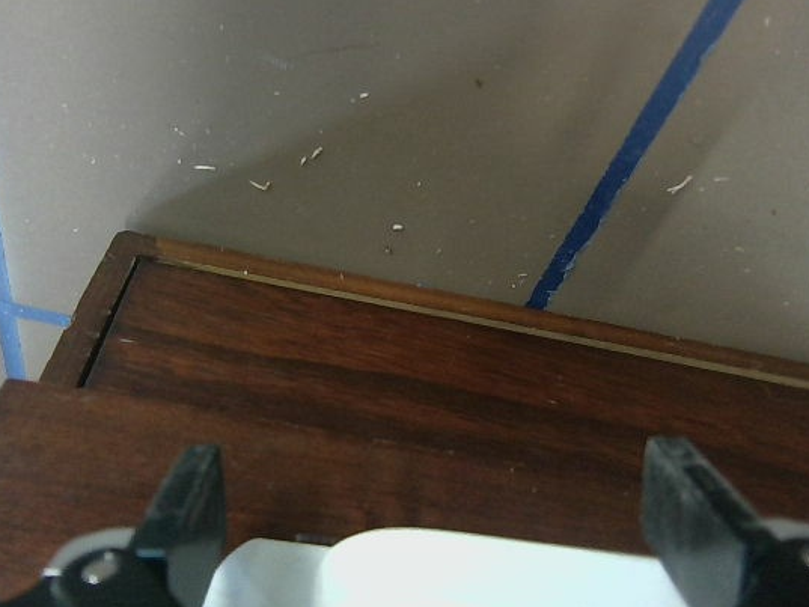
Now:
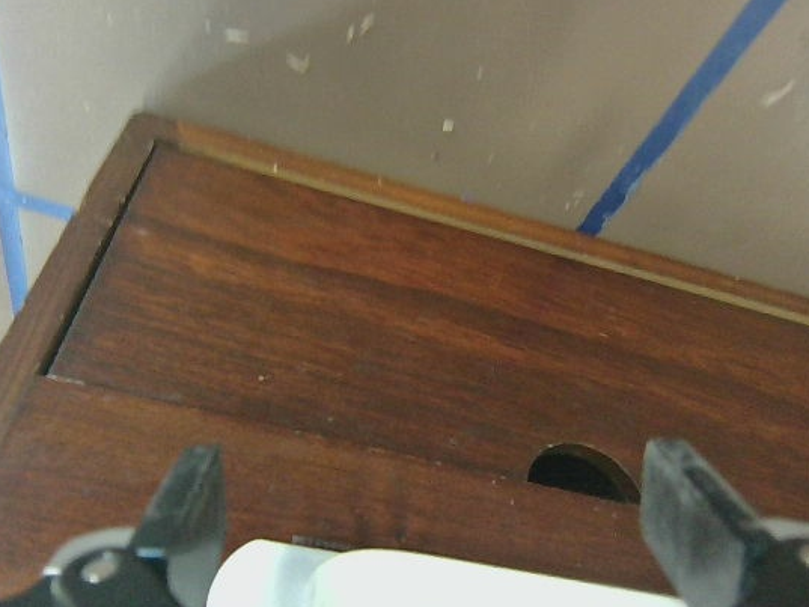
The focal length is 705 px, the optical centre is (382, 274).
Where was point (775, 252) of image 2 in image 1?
[708, 313]
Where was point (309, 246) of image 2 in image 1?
[279, 341]
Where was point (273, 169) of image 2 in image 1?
[244, 274]
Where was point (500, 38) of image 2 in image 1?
[433, 148]
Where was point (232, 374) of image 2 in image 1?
hidden
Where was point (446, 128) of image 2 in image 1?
[396, 229]
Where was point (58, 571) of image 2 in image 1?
on the gripper
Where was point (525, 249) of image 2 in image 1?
[478, 327]
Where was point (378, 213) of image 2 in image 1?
[342, 304]
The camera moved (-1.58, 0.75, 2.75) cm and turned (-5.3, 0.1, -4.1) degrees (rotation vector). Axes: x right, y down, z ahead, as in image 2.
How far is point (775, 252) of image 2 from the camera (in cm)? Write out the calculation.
Match in image 1: (708, 313)
Lens distortion: small
Corrected for the turn = (708, 313) rotated by (5.3, -0.1, 4.1) degrees = (704, 271)
Disparity in x = 704 - 775 = -71 px
Pixels from centre = 704 - 382 = 322 px
Depth = (focal length * move right - pixels from centre * move ahead) / disparity = (705 * (-1.58) - 322 * 2.75) / (-71) = (-1113.9 - 885.5) / (-71) = -1999.4 / (-71) = 28.2 cm
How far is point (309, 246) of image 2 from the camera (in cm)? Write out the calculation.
Match in image 1: (279, 341)
Lens distortion: small
Corrected for the turn = (279, 341) rotated by (5.3, -0.1, 4.1) degrees = (276, 268)
Disparity in x = 276 - 309 = -33 px
Pixels from centre = 276 - 382 = -106 px
Depth = (focal length * move right - pixels from centre * move ahead) / disparity = (705 * (-1.58) - (-106) * 2.75) / (-33) = (-1113.9 - (-291.5)) / (-33) = -822.4 / (-33) = 24.9 cm
